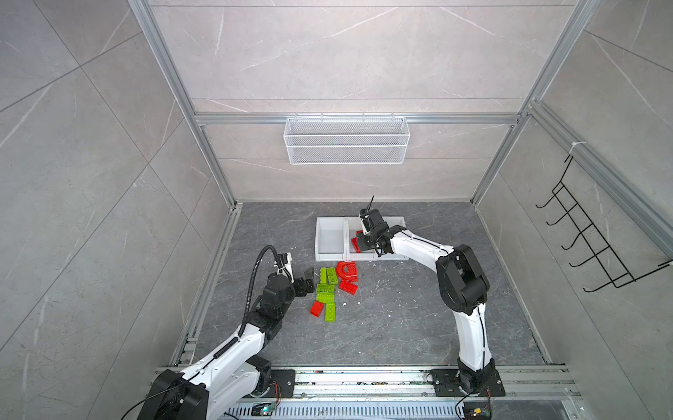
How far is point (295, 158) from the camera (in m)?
0.98
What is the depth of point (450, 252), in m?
0.58
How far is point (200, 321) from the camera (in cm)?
88.5
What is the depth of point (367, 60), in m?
0.80
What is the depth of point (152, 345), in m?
0.77
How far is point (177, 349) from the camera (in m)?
0.86
